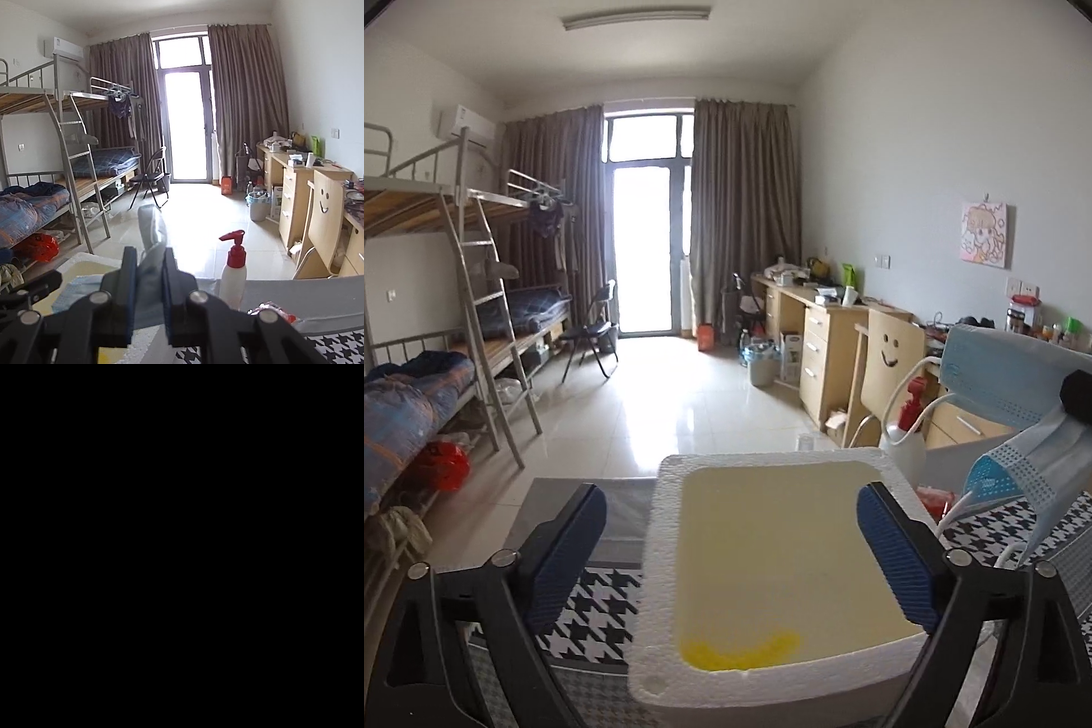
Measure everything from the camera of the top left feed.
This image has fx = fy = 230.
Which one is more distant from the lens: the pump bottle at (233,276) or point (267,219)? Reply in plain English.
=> In terms of distance to the camera, between the pump bottle at (233,276) and point (267,219) the larger belongs to point (267,219).
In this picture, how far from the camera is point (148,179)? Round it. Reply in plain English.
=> The camera's distance to point (148,179) comes out to 3.0 m.
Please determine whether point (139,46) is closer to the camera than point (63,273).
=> no
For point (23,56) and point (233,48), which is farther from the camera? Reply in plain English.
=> Comparing how far point (23,56) and point (233,48) are from the camera, the farther is point (233,48).
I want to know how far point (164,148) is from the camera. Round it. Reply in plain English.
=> The picture puts point (164,148) at a depth of 3.0 m.
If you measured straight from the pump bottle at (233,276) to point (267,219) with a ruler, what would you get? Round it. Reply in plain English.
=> The 3D distance between the pump bottle at (233,276) and point (267,219) comes to 2.4 m.
